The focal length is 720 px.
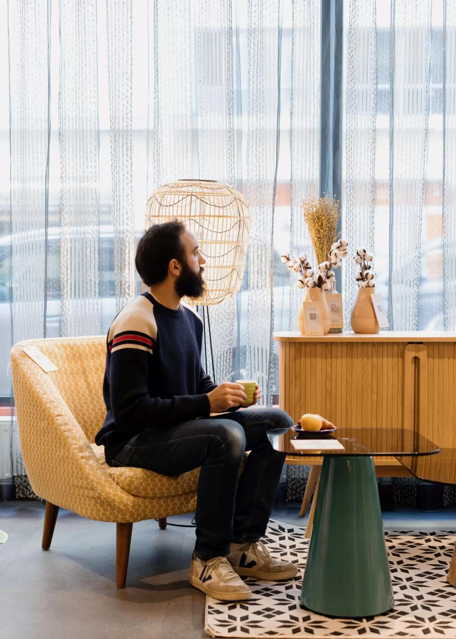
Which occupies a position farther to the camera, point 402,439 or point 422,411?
point 422,411

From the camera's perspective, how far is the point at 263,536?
9.64 feet

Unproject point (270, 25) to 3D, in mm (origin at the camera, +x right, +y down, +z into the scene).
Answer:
(206, -1409, 3434)

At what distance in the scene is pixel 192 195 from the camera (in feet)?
10.1

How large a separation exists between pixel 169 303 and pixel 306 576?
1052 mm

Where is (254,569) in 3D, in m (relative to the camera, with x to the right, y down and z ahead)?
(0.09, 0.89, 2.54)

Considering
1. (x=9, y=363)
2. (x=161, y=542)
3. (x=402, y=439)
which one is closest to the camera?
(x=402, y=439)

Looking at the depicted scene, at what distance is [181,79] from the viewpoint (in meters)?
3.46

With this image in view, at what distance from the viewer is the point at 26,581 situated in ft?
8.40

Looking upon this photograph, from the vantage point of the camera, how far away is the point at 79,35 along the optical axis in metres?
3.44

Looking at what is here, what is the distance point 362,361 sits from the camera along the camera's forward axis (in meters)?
3.05

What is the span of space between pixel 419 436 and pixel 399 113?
5.67 feet

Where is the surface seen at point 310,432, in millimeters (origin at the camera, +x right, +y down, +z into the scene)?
(279, 380, 2416)

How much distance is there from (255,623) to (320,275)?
1524 mm

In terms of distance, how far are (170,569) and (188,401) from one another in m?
0.71

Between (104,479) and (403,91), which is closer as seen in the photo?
(104,479)

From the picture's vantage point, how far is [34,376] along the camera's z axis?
106 inches

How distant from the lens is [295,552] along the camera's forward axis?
282cm

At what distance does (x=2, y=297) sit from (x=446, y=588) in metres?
2.42

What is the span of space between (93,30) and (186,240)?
1.44 metres

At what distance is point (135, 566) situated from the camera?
271 cm

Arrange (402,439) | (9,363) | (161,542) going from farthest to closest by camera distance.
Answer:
(9,363) → (161,542) → (402,439)

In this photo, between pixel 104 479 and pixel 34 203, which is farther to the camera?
pixel 34 203
